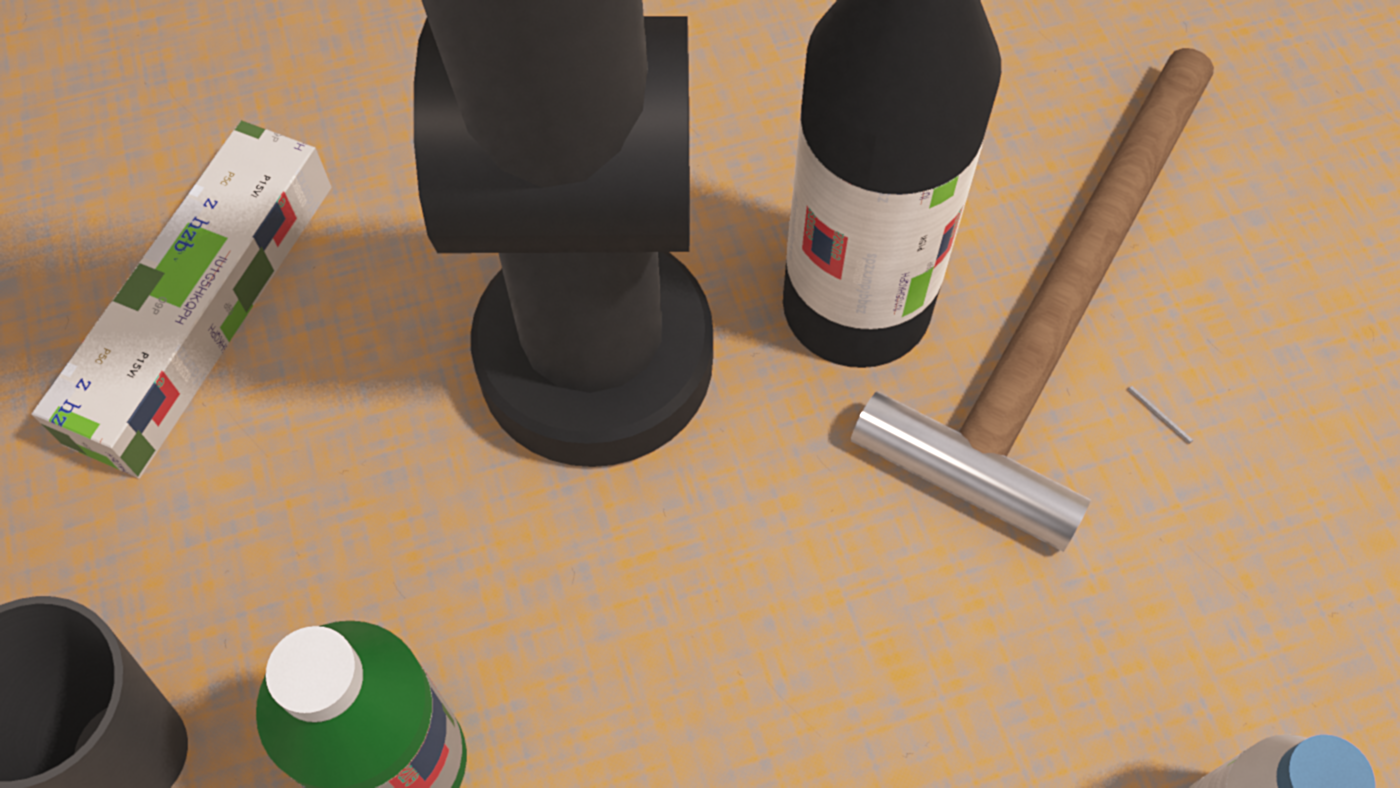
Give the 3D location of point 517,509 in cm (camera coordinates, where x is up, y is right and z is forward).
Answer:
(-5.4, -8.6, 66.6)

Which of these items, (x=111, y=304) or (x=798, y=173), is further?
(x=111, y=304)

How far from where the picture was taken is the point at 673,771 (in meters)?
0.611

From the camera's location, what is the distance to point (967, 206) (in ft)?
2.431

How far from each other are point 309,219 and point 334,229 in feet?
0.047

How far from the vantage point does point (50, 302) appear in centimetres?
71.7

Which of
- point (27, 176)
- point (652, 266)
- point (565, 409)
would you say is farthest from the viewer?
point (27, 176)

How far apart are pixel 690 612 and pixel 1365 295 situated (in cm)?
38.0

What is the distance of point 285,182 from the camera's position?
0.705 m

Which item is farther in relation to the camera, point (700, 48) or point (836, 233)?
point (700, 48)

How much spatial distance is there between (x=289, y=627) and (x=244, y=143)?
0.816ft

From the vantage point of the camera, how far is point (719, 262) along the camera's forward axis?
2.382 feet

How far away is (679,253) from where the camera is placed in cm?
72.9

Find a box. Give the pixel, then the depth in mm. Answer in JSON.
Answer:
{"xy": [185, 300], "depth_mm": 675}

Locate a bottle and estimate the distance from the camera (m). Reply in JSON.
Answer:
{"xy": [356, 712], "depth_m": 0.496}

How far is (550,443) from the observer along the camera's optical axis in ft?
2.145

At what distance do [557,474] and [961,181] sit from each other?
236 mm

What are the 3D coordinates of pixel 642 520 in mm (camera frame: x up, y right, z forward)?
(-59, -27, 663)

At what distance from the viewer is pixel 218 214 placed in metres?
0.697
